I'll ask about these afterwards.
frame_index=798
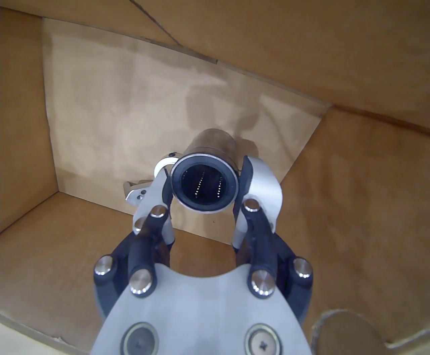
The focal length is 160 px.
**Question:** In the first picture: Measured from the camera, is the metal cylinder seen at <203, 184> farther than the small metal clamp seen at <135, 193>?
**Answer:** no

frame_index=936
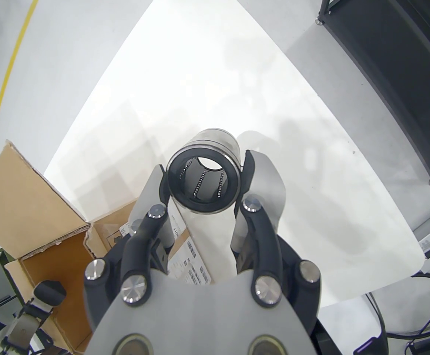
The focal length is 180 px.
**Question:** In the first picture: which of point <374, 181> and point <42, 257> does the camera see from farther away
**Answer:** point <42, 257>

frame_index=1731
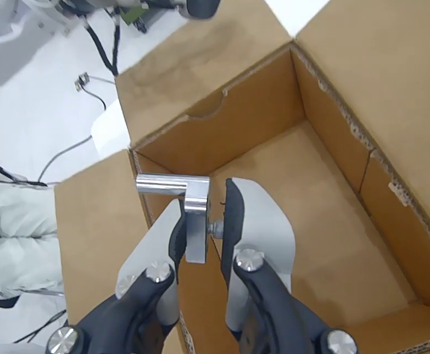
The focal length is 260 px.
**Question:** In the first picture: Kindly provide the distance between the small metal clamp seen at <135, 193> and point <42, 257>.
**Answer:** approx. 117 mm

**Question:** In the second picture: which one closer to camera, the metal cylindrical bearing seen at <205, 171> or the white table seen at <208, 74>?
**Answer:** the metal cylindrical bearing

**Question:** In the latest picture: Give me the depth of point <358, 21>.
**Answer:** approx. 247 mm

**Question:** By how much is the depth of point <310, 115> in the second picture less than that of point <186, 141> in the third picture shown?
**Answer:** 133 mm

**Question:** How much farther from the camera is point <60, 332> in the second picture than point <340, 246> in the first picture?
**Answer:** 251 mm

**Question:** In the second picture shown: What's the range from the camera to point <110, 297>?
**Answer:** approx. 64 mm

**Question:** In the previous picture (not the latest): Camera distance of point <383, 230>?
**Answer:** approx. 246 mm

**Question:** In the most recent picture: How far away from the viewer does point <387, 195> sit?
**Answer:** approx. 240 mm

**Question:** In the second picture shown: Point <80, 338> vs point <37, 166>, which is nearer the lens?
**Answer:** point <80, 338>

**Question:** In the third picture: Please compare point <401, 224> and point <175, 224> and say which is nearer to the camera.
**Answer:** point <175, 224>

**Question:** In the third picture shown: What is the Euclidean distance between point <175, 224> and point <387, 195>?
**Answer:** approx. 220 mm

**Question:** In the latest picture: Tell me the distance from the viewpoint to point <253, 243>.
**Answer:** approx. 94 mm

